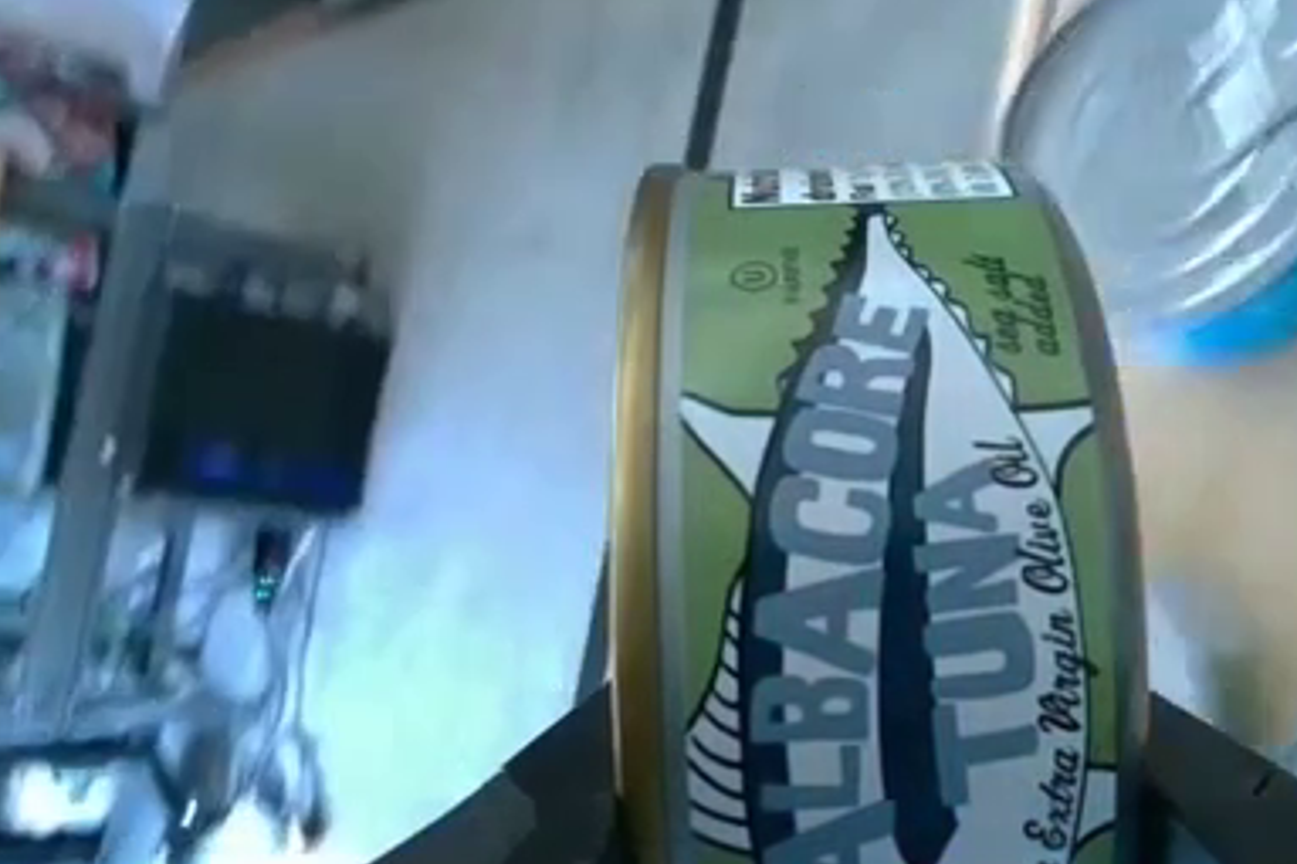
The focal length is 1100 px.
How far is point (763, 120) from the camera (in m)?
1.76
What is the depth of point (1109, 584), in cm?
7.5
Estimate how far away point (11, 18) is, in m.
3.91
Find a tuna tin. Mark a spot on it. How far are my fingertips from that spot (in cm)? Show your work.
Where the fingertips would meet: at (860, 691), depth ≈ 11.0 cm
Tuna tin: at (875, 625), depth ≈ 7.4 cm
Forward = object depth − fingertip depth = 7.4 − 11.0 = -3.6 cm
Right of the fingertips ≈ -0.2 cm
Down from the fingertips ≈ -1.1 cm
Total distance = √(forward² + right² + down²) = √((-3.6)² + (-0.2)² + (-1.1)²) = 3.8 cm
